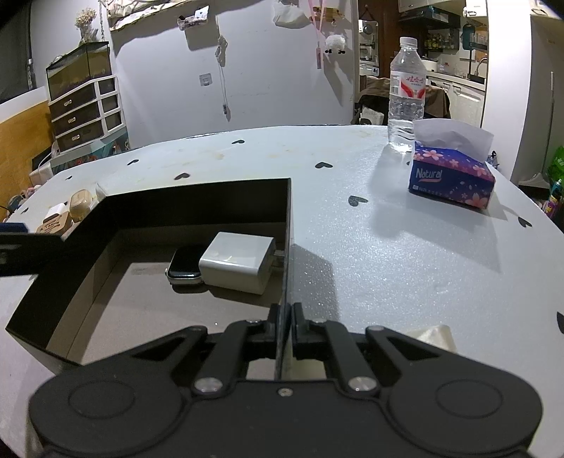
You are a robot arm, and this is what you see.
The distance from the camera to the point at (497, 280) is 7.5 in.
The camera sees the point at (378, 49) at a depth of 91.9 in.
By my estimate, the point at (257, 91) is 39.8 in from the camera.
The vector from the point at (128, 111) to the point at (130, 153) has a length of 28.3 in.
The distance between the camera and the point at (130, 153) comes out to 22.7 in.
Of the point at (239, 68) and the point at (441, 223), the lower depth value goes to the point at (441, 223).
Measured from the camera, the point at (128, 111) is 39.9 in away.
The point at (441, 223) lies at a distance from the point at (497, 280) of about 3.8 in.
